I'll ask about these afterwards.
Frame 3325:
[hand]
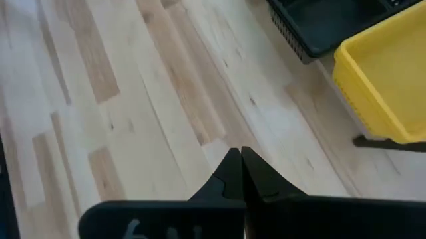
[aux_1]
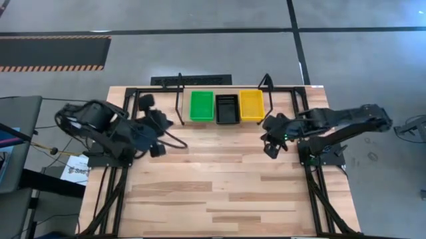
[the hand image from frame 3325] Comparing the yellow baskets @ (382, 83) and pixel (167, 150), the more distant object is pixel (167, 150).
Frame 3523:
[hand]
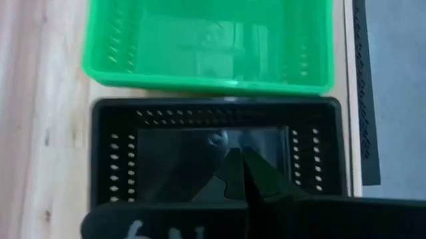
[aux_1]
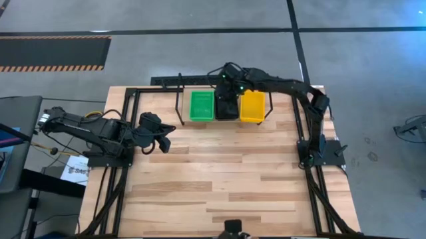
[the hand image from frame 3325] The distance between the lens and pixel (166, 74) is 37.1 cm.
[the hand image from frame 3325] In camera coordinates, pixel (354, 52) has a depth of 23.4 cm.
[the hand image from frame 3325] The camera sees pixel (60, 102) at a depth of 38.9 cm.
